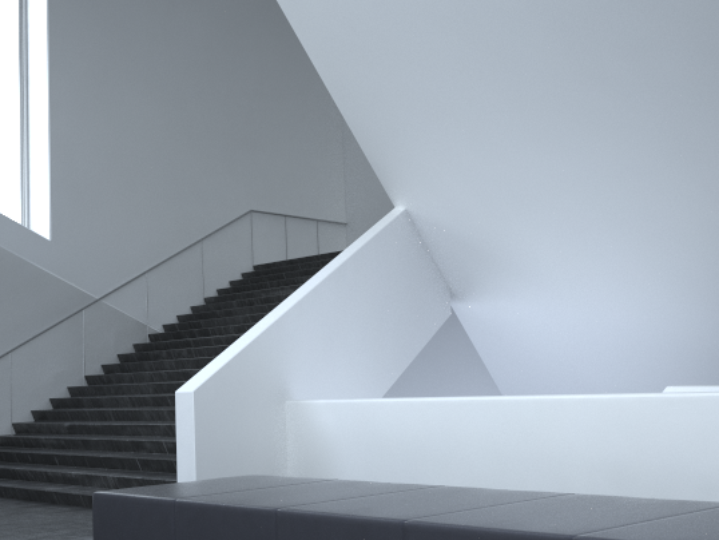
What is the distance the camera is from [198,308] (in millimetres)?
21650

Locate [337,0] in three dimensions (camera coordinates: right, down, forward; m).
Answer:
(-0.26, -3.13, 13.66)

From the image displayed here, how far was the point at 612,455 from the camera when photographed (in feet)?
32.8

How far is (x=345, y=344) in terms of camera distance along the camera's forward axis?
15040 millimetres

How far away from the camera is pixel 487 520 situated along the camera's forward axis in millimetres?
6247

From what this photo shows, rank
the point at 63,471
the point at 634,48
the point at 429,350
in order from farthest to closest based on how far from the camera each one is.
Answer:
the point at 429,350 > the point at 63,471 > the point at 634,48

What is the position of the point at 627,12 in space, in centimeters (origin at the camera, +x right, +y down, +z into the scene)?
(246, -236, 1077)

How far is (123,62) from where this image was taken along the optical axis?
68.6 feet

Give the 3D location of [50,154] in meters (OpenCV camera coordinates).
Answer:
(-5.04, -1.89, 19.29)

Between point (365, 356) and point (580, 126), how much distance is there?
4526 mm

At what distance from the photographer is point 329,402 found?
12916mm

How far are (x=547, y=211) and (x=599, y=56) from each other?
11.3ft

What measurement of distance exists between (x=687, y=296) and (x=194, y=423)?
6230 mm

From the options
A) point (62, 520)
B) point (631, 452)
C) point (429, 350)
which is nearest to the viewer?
point (631, 452)

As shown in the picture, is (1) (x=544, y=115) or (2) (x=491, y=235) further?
(2) (x=491, y=235)

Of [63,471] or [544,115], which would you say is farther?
[63,471]

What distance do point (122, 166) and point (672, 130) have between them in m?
11.5

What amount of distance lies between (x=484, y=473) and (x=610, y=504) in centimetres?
447

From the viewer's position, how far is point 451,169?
1533cm

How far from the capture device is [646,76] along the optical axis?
37.3 feet

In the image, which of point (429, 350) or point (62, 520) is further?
point (429, 350)

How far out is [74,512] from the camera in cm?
1297

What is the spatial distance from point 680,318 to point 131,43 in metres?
11.2
